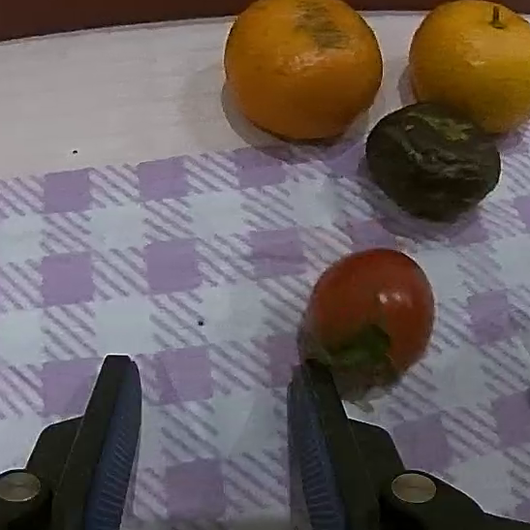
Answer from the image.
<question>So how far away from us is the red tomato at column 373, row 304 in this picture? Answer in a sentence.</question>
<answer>The camera sees the red tomato at column 373, row 304 at a depth of 0.113 m.</answer>
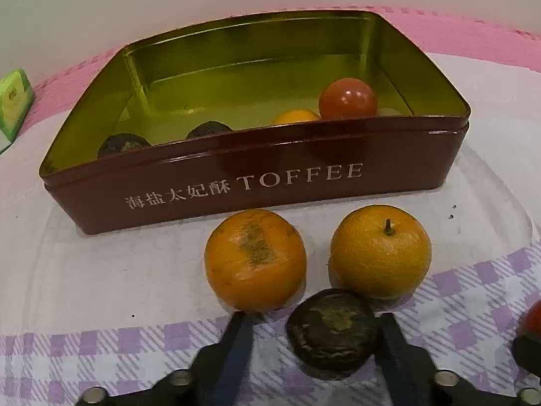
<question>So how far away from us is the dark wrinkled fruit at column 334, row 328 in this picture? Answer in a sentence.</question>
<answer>The camera sees the dark wrinkled fruit at column 334, row 328 at a depth of 0.105 m.</answer>
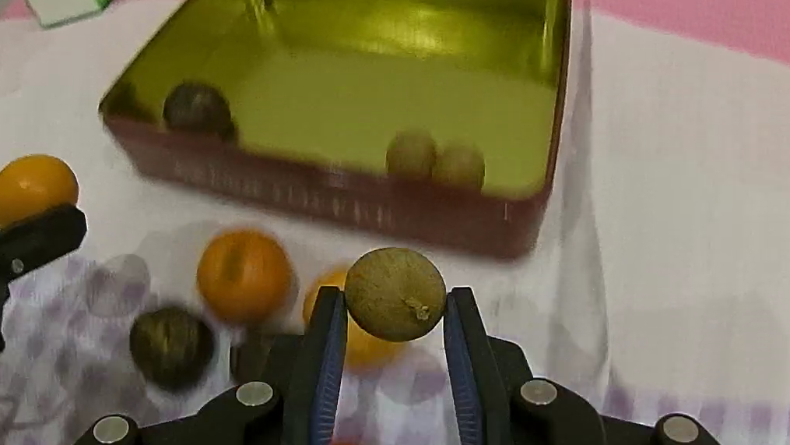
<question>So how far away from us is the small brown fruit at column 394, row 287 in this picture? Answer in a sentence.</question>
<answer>The camera sees the small brown fruit at column 394, row 287 at a depth of 0.113 m.</answer>
